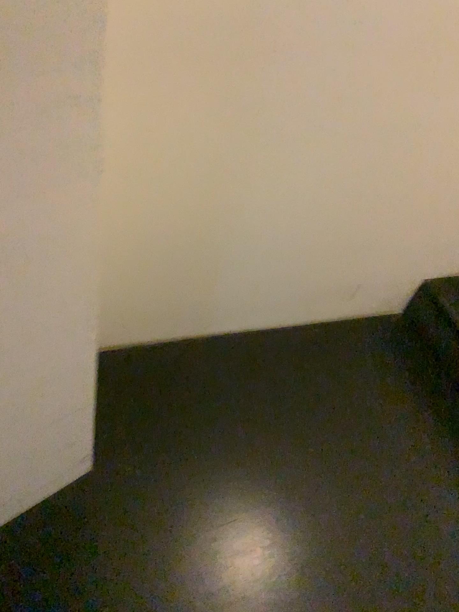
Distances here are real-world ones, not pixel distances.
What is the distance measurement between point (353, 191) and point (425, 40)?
1.28 feet

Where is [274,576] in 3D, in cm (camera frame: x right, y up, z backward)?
(11, -66, -121)

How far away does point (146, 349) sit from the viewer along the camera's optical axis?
1570 mm

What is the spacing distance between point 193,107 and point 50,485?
905mm

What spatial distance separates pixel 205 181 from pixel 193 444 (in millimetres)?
704

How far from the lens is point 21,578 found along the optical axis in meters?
1.11

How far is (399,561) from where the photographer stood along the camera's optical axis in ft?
4.21

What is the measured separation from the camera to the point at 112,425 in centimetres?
138

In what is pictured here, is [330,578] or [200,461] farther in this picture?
[200,461]

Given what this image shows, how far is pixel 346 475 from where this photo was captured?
141 cm

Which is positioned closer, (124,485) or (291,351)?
(124,485)

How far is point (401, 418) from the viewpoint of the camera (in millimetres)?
1596

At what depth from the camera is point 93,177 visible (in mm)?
664

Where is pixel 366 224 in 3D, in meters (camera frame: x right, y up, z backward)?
(0.40, 0.22, -1.48)

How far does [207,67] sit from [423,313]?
126 cm

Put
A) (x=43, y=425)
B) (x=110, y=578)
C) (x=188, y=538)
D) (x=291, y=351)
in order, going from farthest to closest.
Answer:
(x=291, y=351) → (x=188, y=538) → (x=110, y=578) → (x=43, y=425)

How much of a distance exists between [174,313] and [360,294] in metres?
0.66

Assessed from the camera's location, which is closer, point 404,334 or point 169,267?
point 169,267

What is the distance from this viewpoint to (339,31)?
101 cm

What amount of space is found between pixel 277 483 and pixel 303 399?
0.29m

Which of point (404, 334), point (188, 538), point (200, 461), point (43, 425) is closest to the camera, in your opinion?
point (43, 425)

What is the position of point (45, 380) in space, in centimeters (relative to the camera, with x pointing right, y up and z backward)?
(-32, -14, -89)

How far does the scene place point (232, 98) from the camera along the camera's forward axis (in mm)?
1054
